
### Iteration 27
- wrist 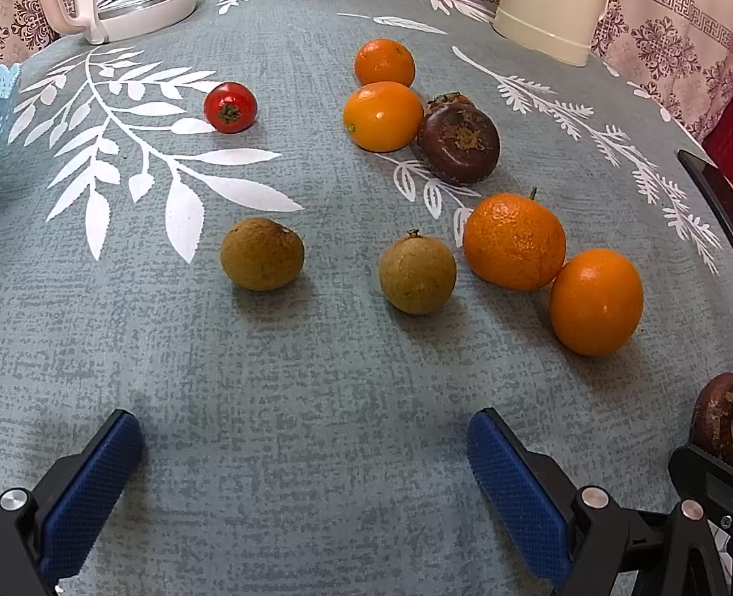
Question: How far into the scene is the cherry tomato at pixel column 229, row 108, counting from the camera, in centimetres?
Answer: Around 18.1 cm.

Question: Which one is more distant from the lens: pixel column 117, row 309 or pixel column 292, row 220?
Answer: My answer is pixel column 292, row 220.

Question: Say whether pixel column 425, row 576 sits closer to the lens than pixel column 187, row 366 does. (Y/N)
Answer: Y

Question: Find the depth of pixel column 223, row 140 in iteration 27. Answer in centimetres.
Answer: I'd say 19.2 cm.


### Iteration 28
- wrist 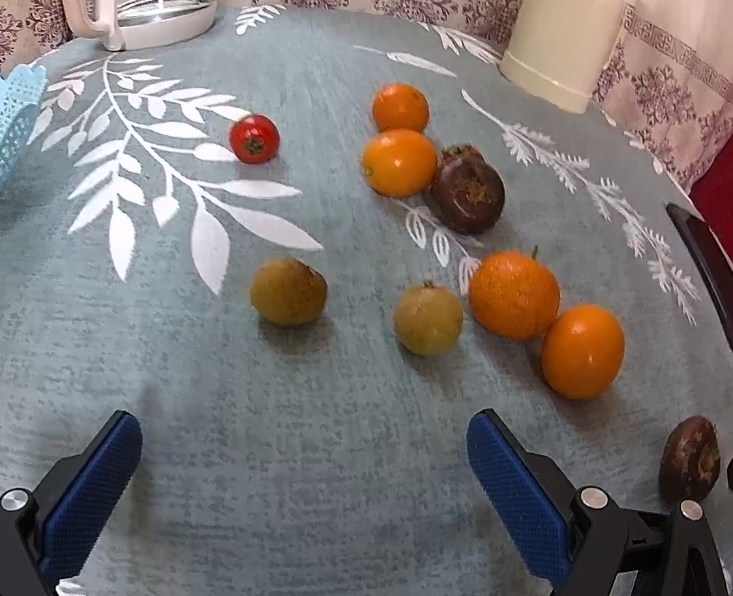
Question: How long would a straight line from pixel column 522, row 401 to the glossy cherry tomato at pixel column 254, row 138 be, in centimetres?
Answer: My estimate is 18.2 cm.

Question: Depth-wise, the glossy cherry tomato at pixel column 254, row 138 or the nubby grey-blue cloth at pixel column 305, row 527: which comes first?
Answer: the nubby grey-blue cloth

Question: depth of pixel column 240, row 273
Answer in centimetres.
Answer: The camera is 16.2 cm from pixel column 240, row 273.


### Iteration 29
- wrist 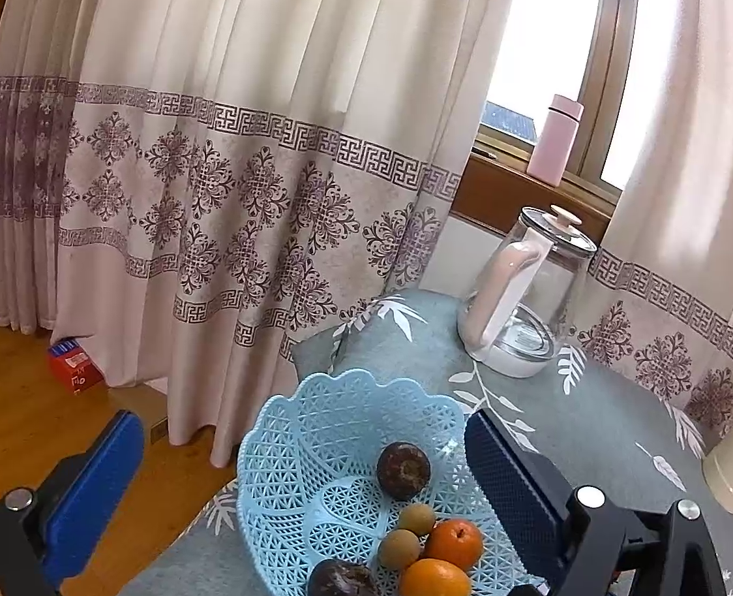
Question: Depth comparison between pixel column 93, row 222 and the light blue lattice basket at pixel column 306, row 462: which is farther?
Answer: The more distant is pixel column 93, row 222.

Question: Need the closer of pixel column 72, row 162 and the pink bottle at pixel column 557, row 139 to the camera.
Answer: The pink bottle at pixel column 557, row 139 is nearer the lens.

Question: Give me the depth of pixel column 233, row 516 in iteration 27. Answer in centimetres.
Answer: 9.2 cm or so.

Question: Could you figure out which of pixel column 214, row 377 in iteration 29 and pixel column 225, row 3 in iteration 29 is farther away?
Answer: It would be pixel column 214, row 377 in iteration 29.


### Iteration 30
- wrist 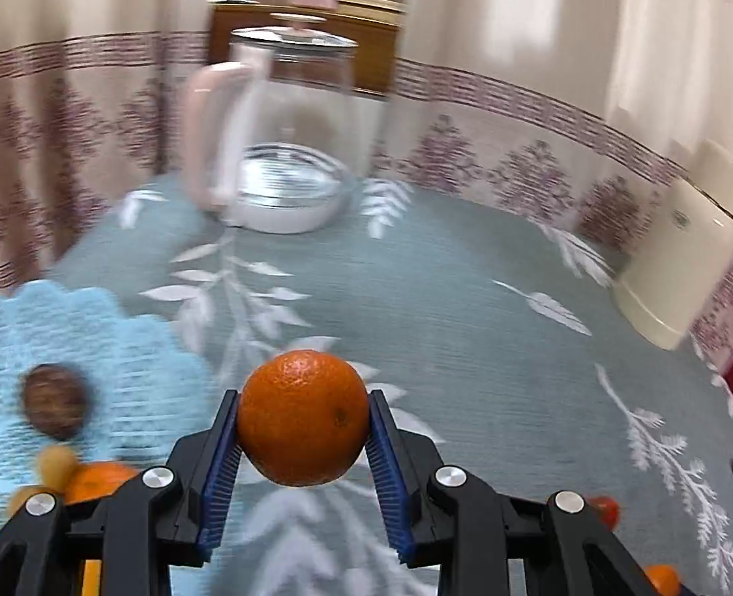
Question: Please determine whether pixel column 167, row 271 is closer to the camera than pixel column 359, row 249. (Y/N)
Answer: Y

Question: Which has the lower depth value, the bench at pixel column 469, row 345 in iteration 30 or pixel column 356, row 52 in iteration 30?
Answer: It looks like the bench at pixel column 469, row 345 in iteration 30 is nearer.

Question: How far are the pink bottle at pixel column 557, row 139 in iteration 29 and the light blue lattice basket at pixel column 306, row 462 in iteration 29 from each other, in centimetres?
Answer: They're about 64.2 cm apart.

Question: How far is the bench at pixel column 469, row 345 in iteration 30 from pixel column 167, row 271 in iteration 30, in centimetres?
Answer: Approximately 24.7 cm.

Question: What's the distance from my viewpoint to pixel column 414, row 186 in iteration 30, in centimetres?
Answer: The depth is 52.7 cm.

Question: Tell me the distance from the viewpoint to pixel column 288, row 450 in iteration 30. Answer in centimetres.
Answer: Somewhere near 9.5 cm.

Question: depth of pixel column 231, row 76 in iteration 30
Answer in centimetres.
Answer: It's 26.6 cm away.

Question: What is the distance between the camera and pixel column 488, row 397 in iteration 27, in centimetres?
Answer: Its depth is about 12.2 cm.

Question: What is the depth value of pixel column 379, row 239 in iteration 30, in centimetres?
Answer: Roughly 40.3 cm.

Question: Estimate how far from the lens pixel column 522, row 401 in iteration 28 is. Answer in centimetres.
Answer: Roughly 14.9 cm.

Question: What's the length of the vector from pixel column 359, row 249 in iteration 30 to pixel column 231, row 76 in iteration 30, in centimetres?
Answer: Best guess: 19.6 cm.

